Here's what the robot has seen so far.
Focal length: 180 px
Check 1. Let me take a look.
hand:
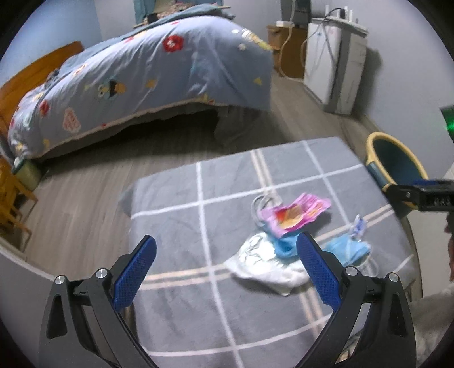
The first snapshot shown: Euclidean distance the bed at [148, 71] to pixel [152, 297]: 68.5 centimetres
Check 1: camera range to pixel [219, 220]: 28.0 centimetres
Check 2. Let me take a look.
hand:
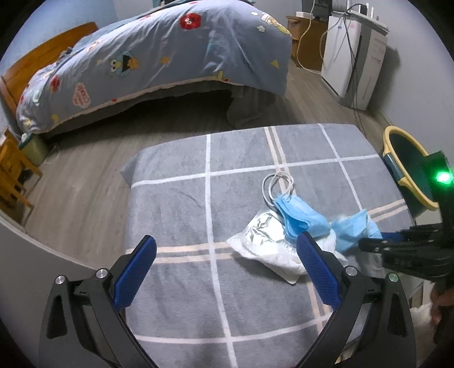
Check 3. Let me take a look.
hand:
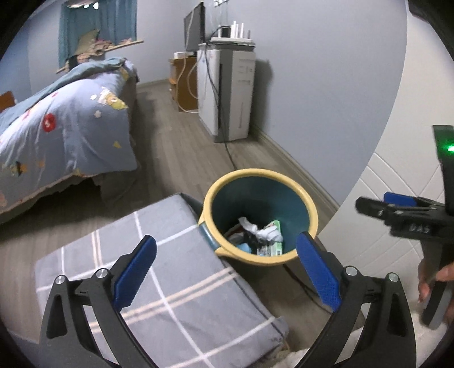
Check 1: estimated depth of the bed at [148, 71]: 49.3 centimetres
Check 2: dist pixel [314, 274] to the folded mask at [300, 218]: 12.3 centimetres
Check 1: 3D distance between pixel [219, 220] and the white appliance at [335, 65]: 100.0 centimetres
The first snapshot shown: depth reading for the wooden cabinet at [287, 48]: 105.3 centimetres
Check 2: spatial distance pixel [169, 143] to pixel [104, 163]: 54.3 centimetres
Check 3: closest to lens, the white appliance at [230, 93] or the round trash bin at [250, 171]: The round trash bin
